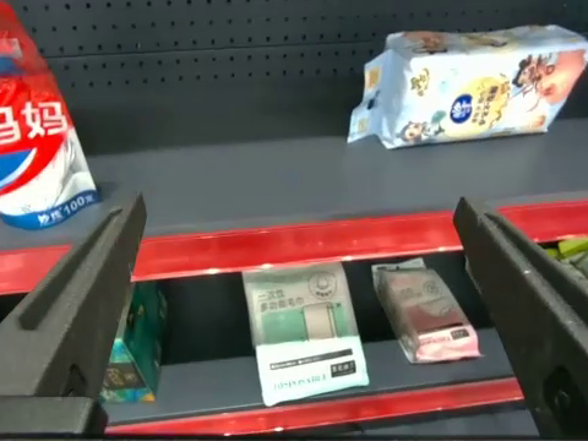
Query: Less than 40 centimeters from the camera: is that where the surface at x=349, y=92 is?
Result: no
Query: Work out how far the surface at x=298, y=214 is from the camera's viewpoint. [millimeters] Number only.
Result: 371
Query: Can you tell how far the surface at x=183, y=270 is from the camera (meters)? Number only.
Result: 0.361
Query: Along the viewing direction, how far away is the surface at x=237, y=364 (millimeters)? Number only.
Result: 694
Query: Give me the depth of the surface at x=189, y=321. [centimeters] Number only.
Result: 74.5
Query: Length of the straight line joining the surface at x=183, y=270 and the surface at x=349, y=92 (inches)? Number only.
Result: 14.0
